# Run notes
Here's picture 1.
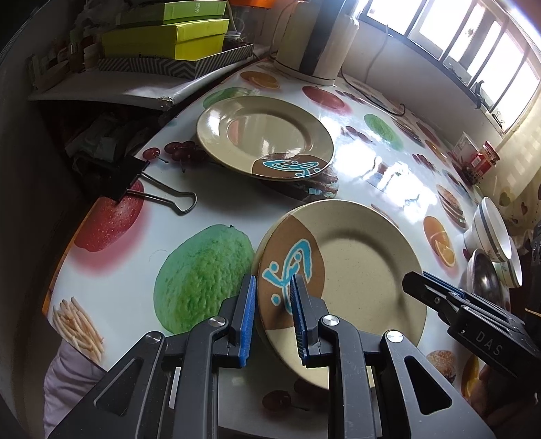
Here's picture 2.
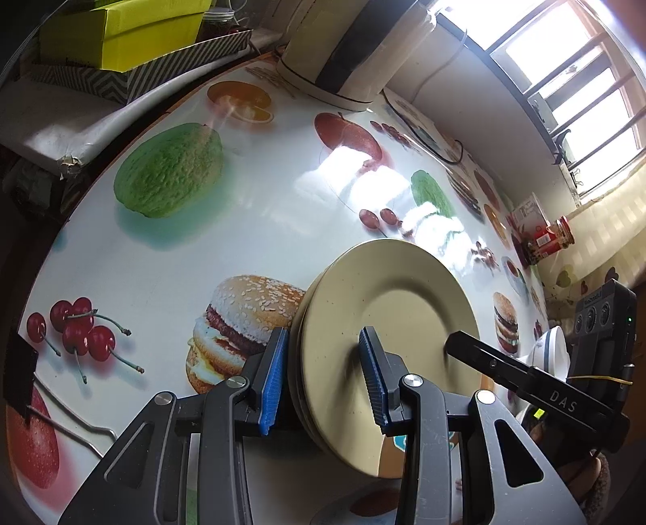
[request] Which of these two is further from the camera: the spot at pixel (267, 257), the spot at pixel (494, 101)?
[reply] spot at pixel (494, 101)
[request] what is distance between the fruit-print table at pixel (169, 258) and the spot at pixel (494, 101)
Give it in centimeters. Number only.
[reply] 65.3
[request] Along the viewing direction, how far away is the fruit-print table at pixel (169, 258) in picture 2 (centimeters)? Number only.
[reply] 12.0
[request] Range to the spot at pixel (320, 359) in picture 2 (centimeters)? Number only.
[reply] 10.5
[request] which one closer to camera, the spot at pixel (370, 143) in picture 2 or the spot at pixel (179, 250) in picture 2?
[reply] spot at pixel (179, 250) in picture 2
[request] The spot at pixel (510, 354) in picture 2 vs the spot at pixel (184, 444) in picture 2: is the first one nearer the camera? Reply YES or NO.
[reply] NO
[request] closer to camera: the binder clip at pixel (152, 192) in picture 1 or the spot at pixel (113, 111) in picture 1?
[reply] binder clip at pixel (152, 192) in picture 1
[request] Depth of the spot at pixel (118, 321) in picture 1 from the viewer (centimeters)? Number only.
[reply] 10.5
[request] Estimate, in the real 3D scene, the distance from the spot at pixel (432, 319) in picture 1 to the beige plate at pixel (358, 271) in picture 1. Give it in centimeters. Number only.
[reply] 12.4
